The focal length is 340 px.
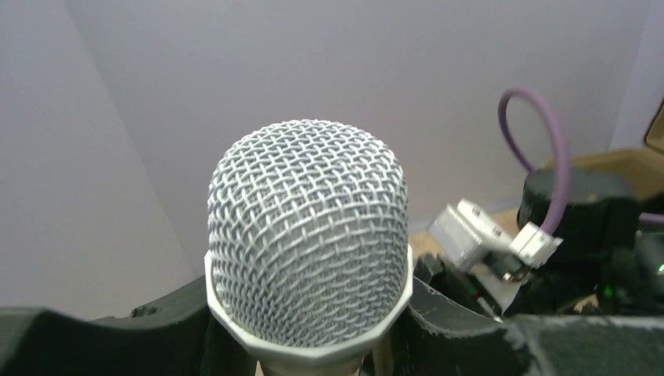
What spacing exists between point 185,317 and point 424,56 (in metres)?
0.763

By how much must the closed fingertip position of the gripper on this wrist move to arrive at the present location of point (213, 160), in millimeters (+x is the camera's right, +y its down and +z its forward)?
(-269, -91, 603)

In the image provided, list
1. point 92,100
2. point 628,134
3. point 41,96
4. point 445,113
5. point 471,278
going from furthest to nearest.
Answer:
point 628,134, point 445,113, point 92,100, point 41,96, point 471,278

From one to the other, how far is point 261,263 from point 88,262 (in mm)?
564

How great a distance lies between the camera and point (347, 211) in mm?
67

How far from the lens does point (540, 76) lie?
31.50 inches

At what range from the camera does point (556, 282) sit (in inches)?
10.12

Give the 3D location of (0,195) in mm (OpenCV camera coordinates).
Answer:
(-383, 5, 379)

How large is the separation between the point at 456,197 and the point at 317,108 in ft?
1.529

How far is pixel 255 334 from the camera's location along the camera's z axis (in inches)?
2.76

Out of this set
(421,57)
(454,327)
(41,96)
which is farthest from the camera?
(421,57)

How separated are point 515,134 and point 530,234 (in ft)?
2.523

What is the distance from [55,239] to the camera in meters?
0.443

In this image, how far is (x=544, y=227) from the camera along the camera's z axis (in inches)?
8.95

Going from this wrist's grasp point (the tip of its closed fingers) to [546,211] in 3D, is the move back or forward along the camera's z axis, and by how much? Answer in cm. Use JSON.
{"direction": "forward", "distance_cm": 8.7}

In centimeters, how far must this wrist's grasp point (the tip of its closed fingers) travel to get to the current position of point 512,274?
12.9

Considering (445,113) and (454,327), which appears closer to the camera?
(454,327)

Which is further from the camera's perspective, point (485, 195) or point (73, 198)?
point (485, 195)

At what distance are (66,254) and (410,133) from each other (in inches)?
27.10

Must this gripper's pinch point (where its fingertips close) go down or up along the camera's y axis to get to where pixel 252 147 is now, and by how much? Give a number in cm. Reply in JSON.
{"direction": "up", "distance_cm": 3.4}

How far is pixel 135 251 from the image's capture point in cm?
62.7

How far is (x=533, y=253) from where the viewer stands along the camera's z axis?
0.196 meters

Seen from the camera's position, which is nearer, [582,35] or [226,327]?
[226,327]

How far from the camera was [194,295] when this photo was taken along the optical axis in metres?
0.083

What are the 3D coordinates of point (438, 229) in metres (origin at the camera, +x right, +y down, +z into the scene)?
(0.067, 0.026, 0.221)

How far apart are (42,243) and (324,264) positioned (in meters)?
0.516

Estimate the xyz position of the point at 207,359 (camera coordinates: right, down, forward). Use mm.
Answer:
(-27, 35, 70)
